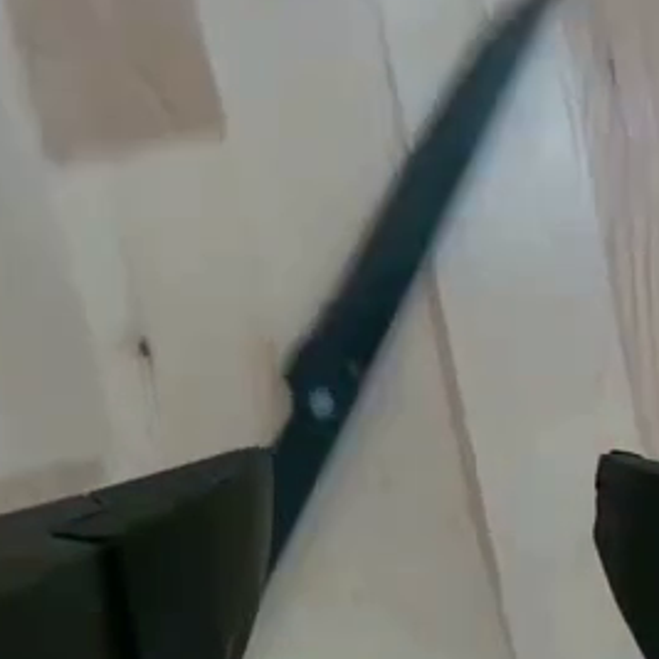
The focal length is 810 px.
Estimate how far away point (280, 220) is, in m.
0.205
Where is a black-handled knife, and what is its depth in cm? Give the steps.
Location: (339, 349)
Edges: (361, 246), (416, 273)
Size in pixels = sqrt((416 - 361)^2 + (273 - 246)^2) = 61 px
Physical size: about 1.6 cm
Depth = focal length * physical size / size in pixels = 810 * 1.6 / 61 = 21.2 cm
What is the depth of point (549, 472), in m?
0.215
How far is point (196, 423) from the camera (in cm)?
21.2
